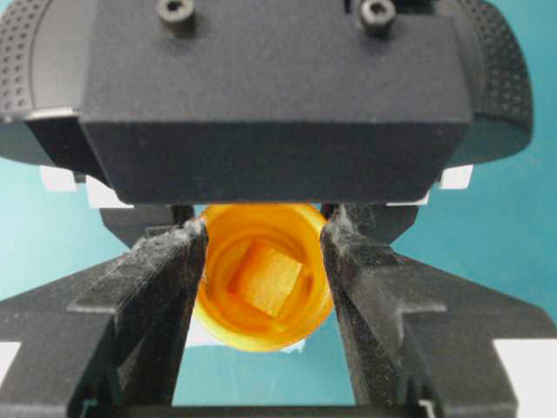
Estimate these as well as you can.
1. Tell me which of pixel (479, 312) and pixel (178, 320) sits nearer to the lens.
Pixel (479, 312)
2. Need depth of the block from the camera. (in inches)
Approximately 8.6in
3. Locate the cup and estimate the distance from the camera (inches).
(218, 300), 8.4in
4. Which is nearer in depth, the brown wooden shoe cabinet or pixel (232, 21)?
This photo doesn't show any brown wooden shoe cabinet.
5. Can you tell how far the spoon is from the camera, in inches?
I can't answer that: there isn't a spoon in the photo.
